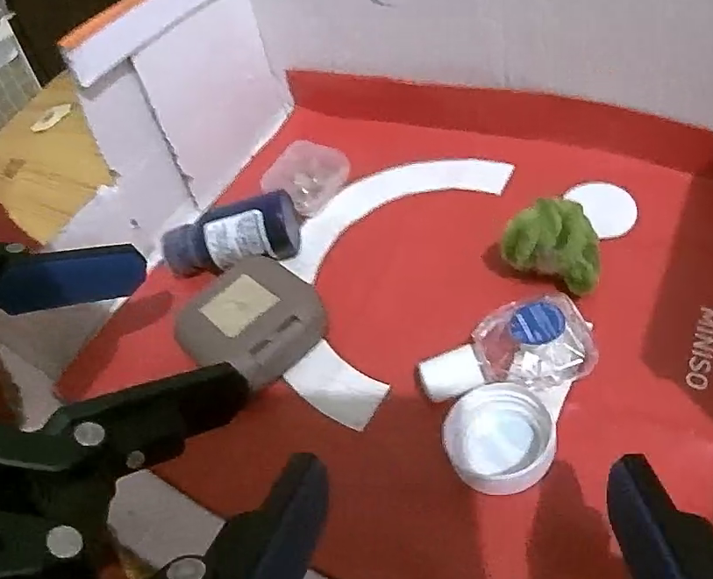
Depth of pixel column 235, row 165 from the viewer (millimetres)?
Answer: Approximately 283 mm.
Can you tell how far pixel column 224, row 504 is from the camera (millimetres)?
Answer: Approximately 160 mm.
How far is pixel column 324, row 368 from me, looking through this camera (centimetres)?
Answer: Approximately 18.7 cm.
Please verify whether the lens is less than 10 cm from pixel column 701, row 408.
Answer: No.
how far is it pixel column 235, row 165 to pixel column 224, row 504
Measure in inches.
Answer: Approximately 7.2 in.
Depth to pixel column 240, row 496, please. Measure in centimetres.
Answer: Approximately 16.1 cm.
